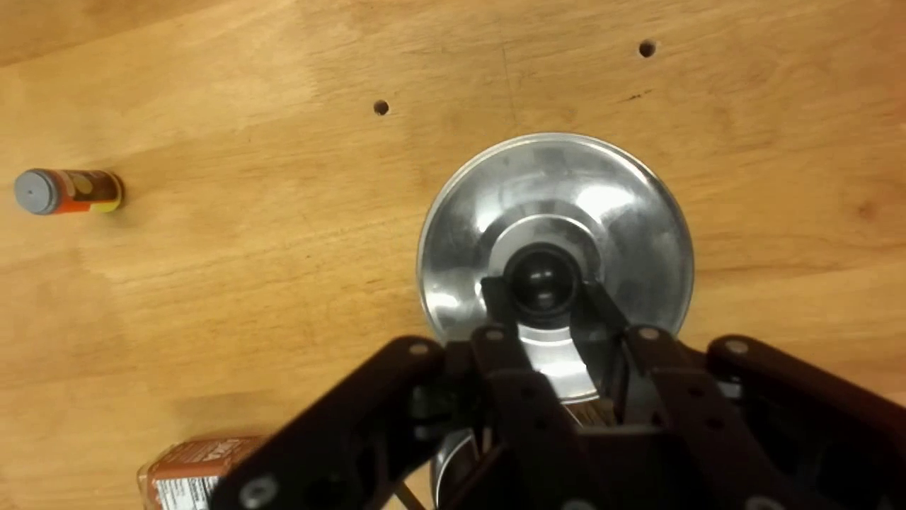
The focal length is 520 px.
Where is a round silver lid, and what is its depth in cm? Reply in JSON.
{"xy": [558, 190], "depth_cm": 17.3}
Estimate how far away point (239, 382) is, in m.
0.37
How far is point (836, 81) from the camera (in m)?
0.28
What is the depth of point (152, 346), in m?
0.38
